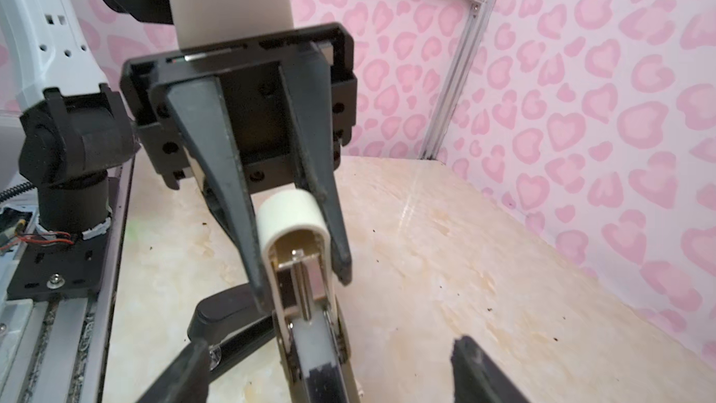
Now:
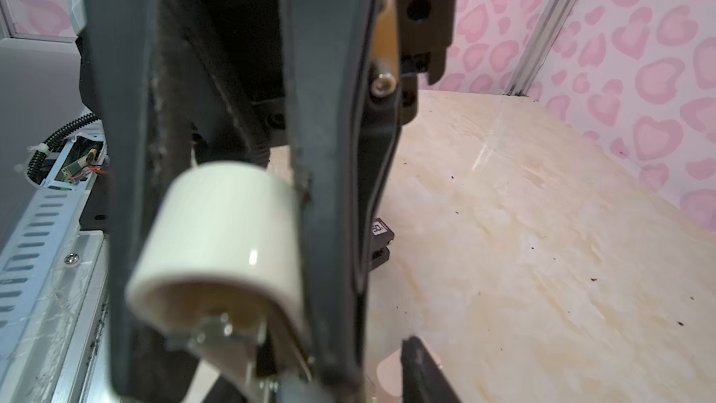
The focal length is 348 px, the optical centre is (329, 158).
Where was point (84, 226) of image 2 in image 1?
[12, 295]
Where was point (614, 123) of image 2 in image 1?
[502, 179]
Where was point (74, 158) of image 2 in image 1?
[1, 229]
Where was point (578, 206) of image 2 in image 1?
[477, 250]
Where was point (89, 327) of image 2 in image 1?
[16, 396]
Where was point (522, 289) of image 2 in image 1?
[432, 322]
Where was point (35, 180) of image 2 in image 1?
out of view
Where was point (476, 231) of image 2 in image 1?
[394, 276]
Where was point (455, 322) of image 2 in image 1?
[376, 356]
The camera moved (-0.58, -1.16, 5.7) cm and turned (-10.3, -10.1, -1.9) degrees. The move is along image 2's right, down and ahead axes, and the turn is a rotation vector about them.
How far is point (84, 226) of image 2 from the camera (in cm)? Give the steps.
Match in image 1: (12, 295)
Lens distortion: small, but non-square pixels can throw off triangulation
Depth ≈ 30.7 cm
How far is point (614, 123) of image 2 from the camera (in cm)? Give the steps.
Match in image 1: (502, 179)
Lens distortion: small
Corrected for the turn = (502, 179) rotated by (10.3, 10.1, 1.9) degrees = (588, 122)
Shift in x = 588 − 614 = -26 px
Pixels from centre = 588 − 329 = 259 px
Depth = (focal length × move right − pixels from centre × move ahead) ÷ shift = (348 × (-0.58) − 259 × 5.7) ÷ (-26) = (-201.84 − 1476.3) ÷ (-26) = -1678.14 ÷ (-26) = 64.5 cm
